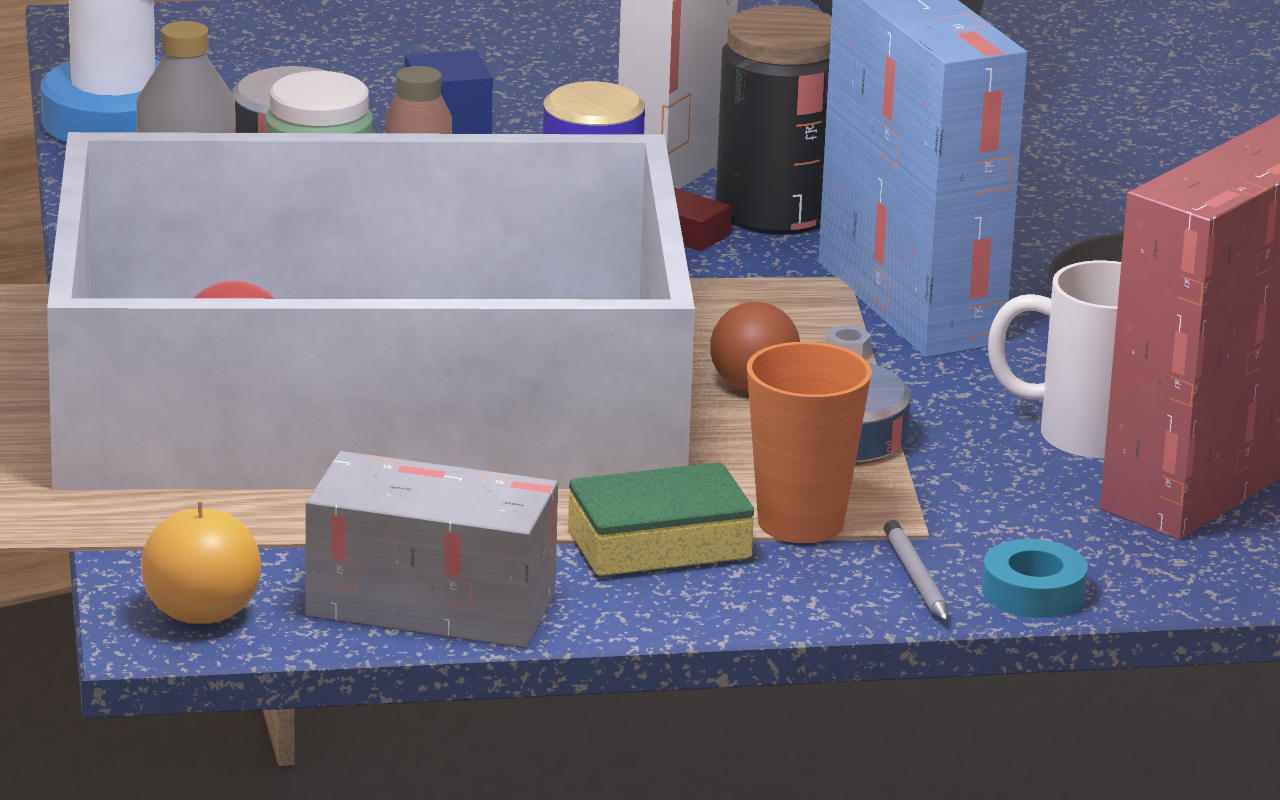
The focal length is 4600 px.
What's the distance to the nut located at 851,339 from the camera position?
295 cm
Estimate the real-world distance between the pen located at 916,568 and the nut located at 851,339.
31 cm
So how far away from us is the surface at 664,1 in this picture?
310 cm
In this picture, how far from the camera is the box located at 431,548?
258 cm
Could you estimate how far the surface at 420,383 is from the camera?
273 cm
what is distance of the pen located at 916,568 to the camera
267 cm
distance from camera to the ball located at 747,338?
286 cm
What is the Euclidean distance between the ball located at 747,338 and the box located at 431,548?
35 cm
